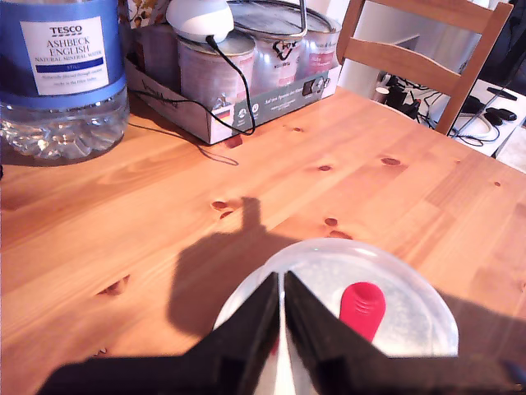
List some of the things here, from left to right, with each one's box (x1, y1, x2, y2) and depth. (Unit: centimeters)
large plastic water bottle: [0, 0, 129, 159], 38.2 cm
cardboard tray: [125, 58, 341, 145], 50.5 cm
wooden chair: [337, 0, 513, 134], 86.4 cm
black computer mouse: [483, 112, 503, 126], 157.1 cm

